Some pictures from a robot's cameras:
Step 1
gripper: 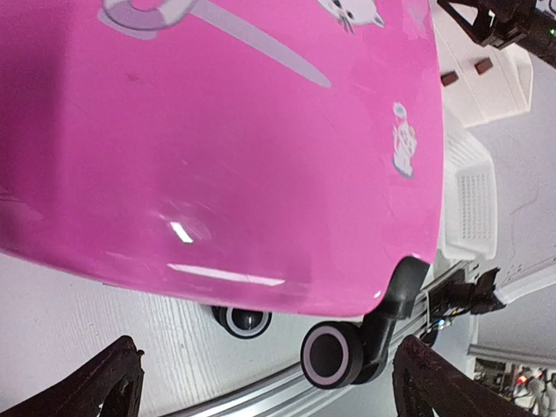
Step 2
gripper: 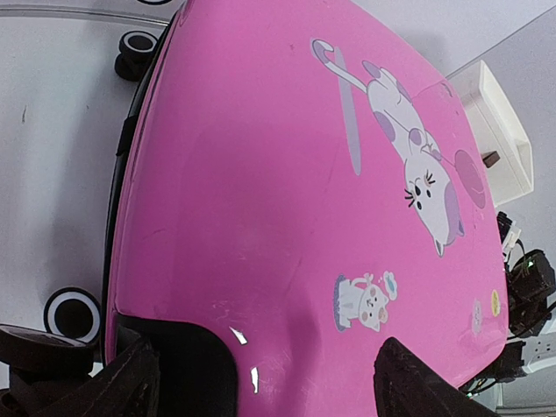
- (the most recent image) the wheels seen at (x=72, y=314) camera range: 218 millimeters
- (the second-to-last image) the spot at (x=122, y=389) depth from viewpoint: 79 millimeters
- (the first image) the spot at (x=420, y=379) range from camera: 76 millimeters
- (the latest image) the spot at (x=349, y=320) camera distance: 121 millimeters
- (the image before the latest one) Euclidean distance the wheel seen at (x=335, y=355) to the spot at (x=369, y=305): 70 millimeters
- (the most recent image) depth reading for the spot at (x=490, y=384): 509 millimeters
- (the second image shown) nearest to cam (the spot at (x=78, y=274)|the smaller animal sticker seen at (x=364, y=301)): the smaller animal sticker seen at (x=364, y=301)
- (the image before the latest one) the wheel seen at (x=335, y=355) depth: 196 millimeters
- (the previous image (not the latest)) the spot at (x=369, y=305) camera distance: 152 millimeters
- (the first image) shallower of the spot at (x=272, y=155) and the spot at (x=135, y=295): the spot at (x=272, y=155)
